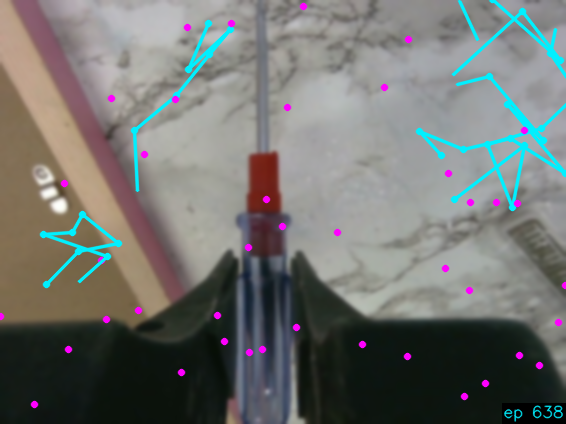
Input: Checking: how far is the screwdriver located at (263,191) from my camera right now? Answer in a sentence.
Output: The depth at the screwdriver located at (263,191) is 5.0 inches.
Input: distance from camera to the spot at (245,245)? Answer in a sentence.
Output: The spot at (245,245) appears at a camera distance of 5.1 inches.
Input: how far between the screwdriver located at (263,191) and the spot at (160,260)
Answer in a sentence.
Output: The distance from the screwdriver located at (263,191) to the spot at (160,260) is 3.3 inches.
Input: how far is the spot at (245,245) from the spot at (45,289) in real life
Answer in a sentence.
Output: The real-world distance between the spot at (45,289) and the spot at (245,245) is approximately 4.9 inches.
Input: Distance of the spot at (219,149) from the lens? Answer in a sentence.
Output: The depth at the spot at (219,149) is 6.7 inches.
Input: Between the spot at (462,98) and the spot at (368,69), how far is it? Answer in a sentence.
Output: The straight-line distance between the spot at (368,69) and the spot at (462,98) is 2.0 inches.
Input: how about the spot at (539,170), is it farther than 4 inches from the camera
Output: yes
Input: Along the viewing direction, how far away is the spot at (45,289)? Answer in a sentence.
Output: The image puts the spot at (45,289) at a depth of 7.1 inches.
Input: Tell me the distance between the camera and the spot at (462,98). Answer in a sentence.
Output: From the viewpoint of this photo, the spot at (462,98) is 6.7 inches away.
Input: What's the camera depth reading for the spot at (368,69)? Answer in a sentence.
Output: The estimated depth of the spot at (368,69) from the camera is 6.4 inches.
